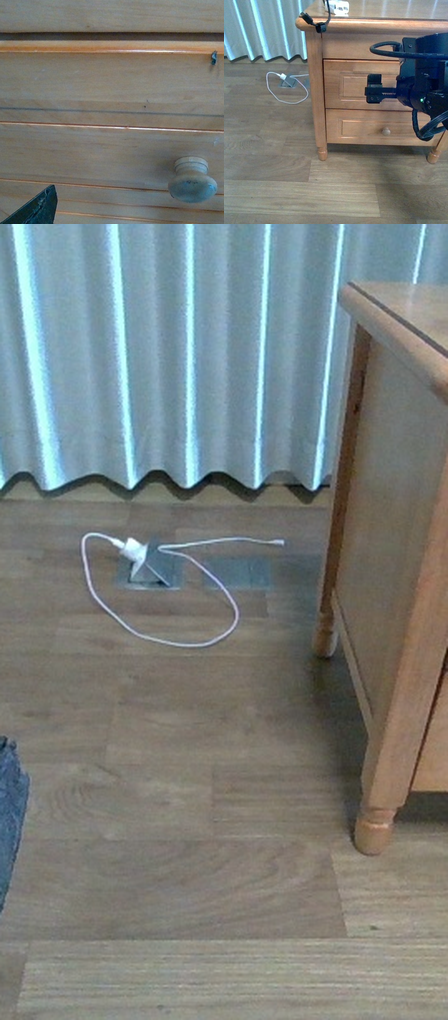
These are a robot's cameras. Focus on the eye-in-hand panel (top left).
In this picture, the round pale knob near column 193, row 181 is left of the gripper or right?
From what I can see, right.
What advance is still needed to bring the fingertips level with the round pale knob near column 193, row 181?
Roughly 17 mm.
